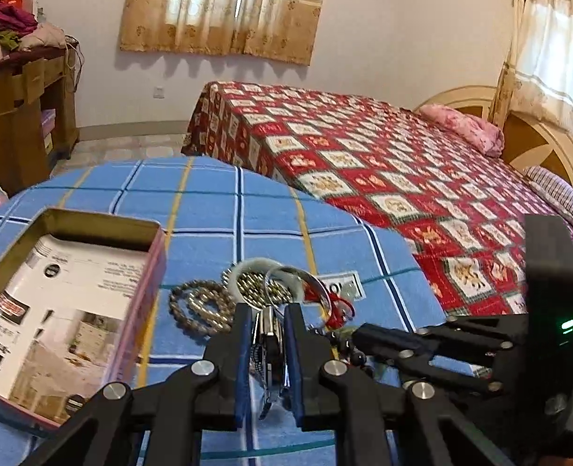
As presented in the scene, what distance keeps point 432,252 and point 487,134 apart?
5.551 ft

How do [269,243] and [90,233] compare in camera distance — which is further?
[269,243]

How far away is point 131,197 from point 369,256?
30.0 cm

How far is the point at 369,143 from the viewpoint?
2.594 ft

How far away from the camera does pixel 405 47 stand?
220.2cm

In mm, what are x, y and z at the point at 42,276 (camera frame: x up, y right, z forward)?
(-42, -237, 205)

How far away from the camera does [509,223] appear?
0.631 meters

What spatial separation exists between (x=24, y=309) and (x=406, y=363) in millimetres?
305

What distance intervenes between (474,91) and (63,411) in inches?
101.82

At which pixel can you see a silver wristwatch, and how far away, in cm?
(270, 349), 10.7 cm

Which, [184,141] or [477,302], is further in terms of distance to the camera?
[184,141]

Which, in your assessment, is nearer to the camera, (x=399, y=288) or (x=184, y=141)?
(x=399, y=288)

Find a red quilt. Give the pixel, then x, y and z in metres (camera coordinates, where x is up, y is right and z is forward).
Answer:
[404,177], at (0.127, 0.271, 0.619)

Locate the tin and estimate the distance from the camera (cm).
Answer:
[65, 313], 19.0 cm

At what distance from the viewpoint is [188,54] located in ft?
5.703

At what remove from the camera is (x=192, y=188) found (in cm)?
37.1

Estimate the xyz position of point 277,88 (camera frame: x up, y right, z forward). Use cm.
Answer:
(69.6, -3.4, 127.5)

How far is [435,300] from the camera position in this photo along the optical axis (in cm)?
27.8

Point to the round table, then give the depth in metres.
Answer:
(215, 205), 0.353 metres

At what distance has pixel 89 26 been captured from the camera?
1238mm

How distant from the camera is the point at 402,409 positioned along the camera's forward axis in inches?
2.52
